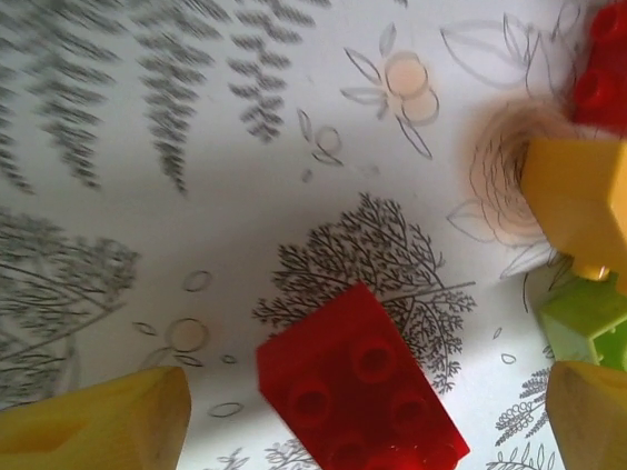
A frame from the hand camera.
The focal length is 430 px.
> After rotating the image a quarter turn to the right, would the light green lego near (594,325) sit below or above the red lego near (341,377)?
below
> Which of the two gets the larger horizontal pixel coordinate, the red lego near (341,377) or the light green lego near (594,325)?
the light green lego
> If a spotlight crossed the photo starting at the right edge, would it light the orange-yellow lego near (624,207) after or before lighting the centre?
before
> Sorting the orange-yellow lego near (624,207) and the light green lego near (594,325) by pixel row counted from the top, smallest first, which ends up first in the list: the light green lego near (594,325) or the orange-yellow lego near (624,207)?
the orange-yellow lego
